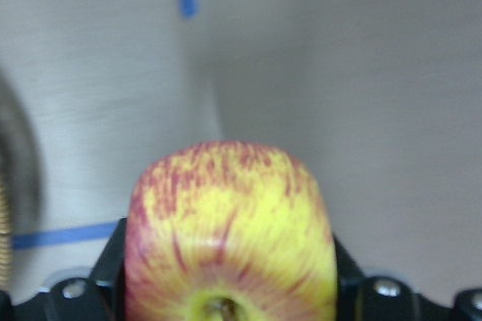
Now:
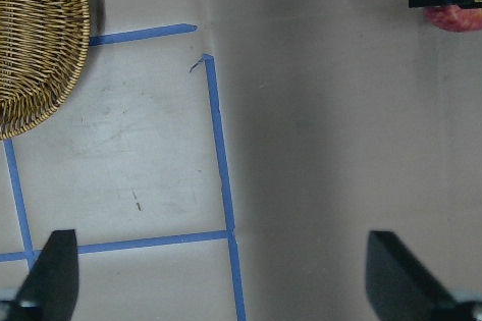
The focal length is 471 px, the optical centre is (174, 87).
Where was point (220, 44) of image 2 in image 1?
hidden
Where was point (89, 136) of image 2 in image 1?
out of view
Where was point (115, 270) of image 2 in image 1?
out of view
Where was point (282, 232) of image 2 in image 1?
out of view
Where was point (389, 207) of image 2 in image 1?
out of view
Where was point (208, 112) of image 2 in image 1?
out of view
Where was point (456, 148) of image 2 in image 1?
out of view
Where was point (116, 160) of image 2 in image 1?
out of view
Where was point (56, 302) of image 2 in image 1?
on the gripper
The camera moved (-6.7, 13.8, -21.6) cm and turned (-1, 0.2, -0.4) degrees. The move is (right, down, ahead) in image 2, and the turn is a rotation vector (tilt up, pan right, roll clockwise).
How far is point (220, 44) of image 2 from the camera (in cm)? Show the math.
Same point in image 1: hidden, so can't triangulate
Estimated depth ≈ 49.9 cm
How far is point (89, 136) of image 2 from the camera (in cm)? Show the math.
Same point in image 1: out of view, so can't triangulate
Estimated depth ≈ 51.9 cm
